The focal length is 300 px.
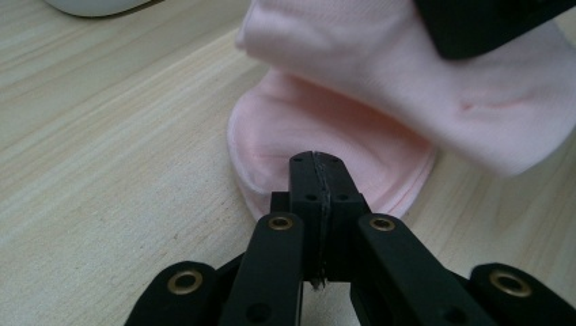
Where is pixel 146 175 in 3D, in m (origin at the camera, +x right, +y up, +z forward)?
(-0.054, -0.005, 0.112)

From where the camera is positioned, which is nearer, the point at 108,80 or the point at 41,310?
the point at 41,310

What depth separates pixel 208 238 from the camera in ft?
0.337

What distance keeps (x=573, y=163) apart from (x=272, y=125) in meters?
0.146

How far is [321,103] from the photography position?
0.123 meters

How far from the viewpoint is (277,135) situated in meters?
0.115

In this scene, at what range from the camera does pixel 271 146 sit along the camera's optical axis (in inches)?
4.41

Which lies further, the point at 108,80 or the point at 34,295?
the point at 108,80

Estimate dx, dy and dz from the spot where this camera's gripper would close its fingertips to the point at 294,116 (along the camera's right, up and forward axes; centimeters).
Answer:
(-0.8, 2.6, 0.8)

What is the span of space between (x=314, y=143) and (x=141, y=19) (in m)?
0.119

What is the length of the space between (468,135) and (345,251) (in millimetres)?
56

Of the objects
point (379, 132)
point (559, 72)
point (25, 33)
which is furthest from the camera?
point (25, 33)

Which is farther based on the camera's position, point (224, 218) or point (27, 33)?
point (27, 33)

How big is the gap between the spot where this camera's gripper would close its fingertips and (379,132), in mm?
34

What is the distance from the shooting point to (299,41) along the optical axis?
88 mm

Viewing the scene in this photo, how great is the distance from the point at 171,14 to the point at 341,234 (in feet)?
0.508

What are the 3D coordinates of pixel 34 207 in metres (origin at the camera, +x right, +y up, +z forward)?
(-0.088, -0.016, 0.102)

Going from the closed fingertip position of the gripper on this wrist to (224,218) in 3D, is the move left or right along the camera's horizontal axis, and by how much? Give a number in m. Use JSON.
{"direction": "left", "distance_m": 0.033}

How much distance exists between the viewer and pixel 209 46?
0.496ft

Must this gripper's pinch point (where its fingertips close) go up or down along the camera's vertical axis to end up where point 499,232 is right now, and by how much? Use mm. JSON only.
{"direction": "down", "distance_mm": 22}

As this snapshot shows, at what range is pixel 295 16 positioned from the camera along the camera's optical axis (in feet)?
0.283

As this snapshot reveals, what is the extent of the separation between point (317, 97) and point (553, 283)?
0.113m

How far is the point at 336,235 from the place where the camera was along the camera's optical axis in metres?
0.068

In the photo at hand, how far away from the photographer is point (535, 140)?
3.41 inches

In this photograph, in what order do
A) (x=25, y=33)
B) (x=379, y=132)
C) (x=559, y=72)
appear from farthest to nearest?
(x=25, y=33) > (x=379, y=132) > (x=559, y=72)

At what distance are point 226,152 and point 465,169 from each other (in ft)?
0.345

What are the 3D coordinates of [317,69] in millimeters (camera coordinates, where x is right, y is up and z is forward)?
(10, 29, 93)
